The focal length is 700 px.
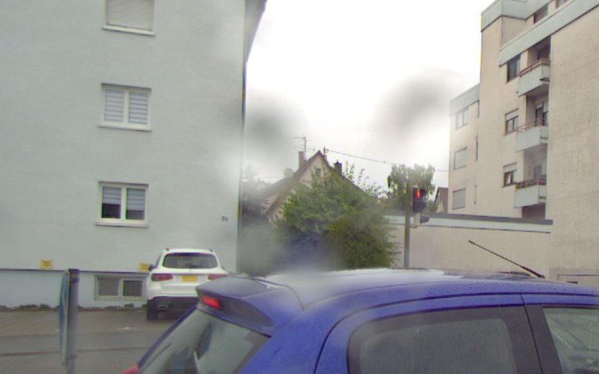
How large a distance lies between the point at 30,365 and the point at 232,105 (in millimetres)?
8855

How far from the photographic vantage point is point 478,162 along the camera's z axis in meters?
40.6

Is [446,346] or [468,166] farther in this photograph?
[468,166]

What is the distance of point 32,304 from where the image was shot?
20.1m

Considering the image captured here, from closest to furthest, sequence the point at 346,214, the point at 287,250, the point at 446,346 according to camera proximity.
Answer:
the point at 446,346
the point at 346,214
the point at 287,250

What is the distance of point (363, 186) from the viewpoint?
18354 millimetres

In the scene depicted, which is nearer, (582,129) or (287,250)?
(287,250)

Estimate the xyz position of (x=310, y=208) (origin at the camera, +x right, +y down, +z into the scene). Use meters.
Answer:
(0.31, 0.52, 18.18)

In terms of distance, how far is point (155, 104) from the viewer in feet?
70.3

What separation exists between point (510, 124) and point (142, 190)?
22374 millimetres

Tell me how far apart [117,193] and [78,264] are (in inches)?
84.6

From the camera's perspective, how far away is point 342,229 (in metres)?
16.7

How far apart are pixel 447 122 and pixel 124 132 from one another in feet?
113

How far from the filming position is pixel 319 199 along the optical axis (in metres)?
18.1

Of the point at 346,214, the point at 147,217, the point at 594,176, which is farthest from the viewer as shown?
the point at 594,176

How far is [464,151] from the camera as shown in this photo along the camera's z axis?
48058 millimetres

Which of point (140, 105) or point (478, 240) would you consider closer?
point (478, 240)

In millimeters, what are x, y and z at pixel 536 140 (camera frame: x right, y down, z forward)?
(11605, -2288, 33632)

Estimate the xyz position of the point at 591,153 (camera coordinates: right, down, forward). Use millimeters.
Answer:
(12290, -1460, 28495)

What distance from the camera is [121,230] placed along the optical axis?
2097 cm

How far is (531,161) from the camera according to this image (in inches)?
1388

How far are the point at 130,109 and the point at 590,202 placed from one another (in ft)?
60.2

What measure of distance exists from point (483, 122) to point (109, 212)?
23687mm
